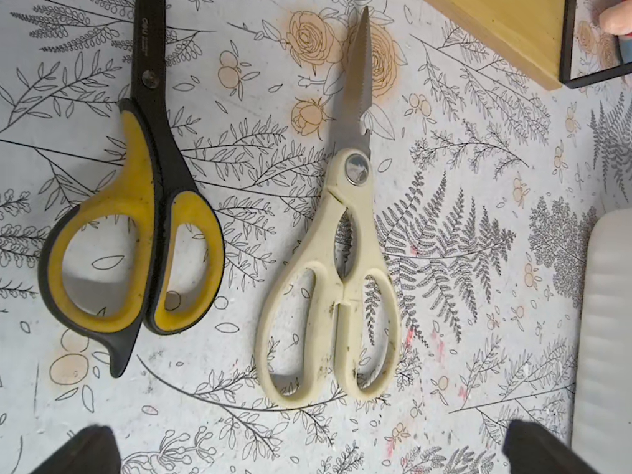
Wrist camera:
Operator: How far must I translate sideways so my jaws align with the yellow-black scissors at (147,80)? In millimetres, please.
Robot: Estimate: 61 mm to the left.
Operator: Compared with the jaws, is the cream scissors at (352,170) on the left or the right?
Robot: Right, as far as I can tell.
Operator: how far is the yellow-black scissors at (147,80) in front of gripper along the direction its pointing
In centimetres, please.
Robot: About 10.7 cm along the axis.
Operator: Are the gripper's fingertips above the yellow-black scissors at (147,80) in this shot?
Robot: No.
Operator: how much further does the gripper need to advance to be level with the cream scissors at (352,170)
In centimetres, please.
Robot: Around 13.8 cm to go.
